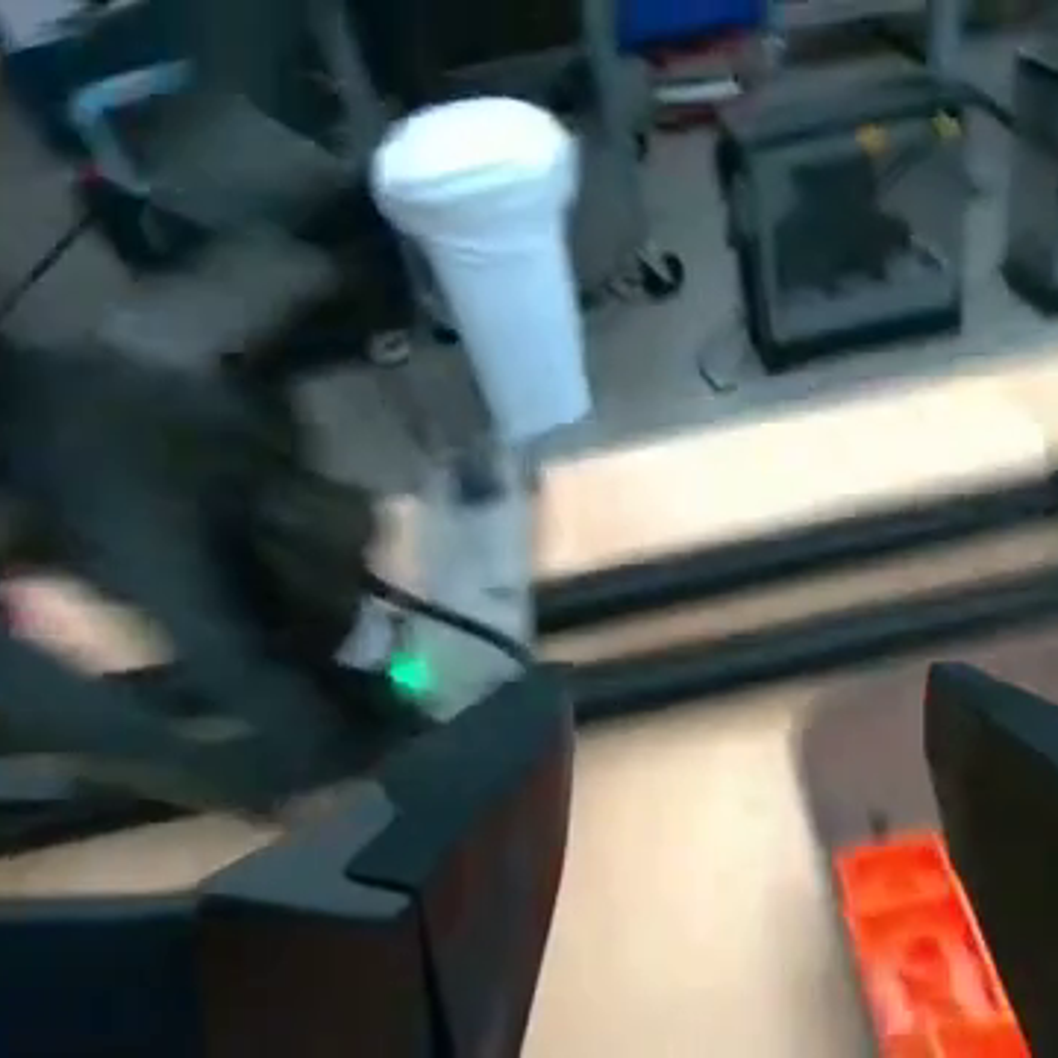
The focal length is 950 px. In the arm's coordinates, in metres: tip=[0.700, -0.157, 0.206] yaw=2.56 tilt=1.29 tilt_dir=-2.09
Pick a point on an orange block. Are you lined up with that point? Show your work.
Orange block: at (918, 941)
Where the gripper would land if lowered straight down: below the picture
Gap right in the picture: about 0.019 m
Gap up in the picture: about 0.049 m
Picture right, in the arm's axes = (cos(yaw), sin(yaw)) = (cos(2.56), sin(2.56)) = (-0.836, 0.549)
Picture up, in the arm's axes = (-sin(yaw), cos(yaw)) = (-0.549, -0.836)
Move = gap right * picture right + gap up * picture up = 0.019 * (-0.836, 0.549) + 0.049 * (-0.549, -0.836) = (-0.043, -0.031) m
Target = tip + move = (0.700, -0.157) + (-0.043, -0.031) = (0.657, -0.188) m
Length of the move = sqrt((-0.043)^2 + (-0.031)^2) = 0.053 m
Lined up (within 0.02 m)? 0.053 >= 0.02, so no
